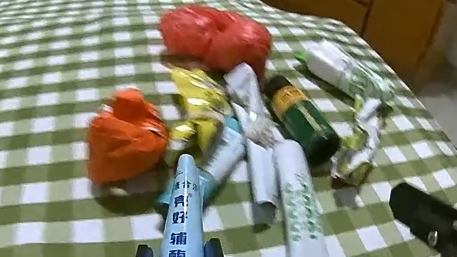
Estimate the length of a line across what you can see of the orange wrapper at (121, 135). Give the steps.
True size ≈ 4.1 cm
Opposite edges: (87, 151), (161, 118)
Size in the image = √((161 - 87)² + (151 - 118)²) = 81 px
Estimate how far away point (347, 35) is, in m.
0.34
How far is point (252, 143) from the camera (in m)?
0.20
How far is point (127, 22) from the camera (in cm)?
31.9
